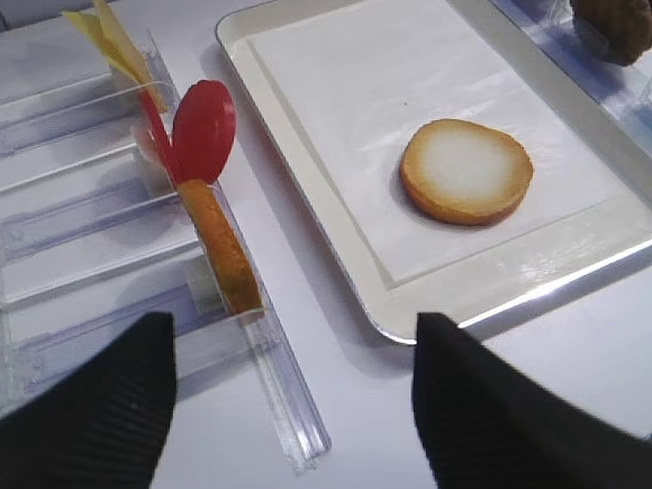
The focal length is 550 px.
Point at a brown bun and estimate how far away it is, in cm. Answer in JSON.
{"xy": [465, 171], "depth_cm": 42.6}
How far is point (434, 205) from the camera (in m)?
0.41
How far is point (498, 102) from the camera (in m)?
0.48
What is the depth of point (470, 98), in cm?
48.5
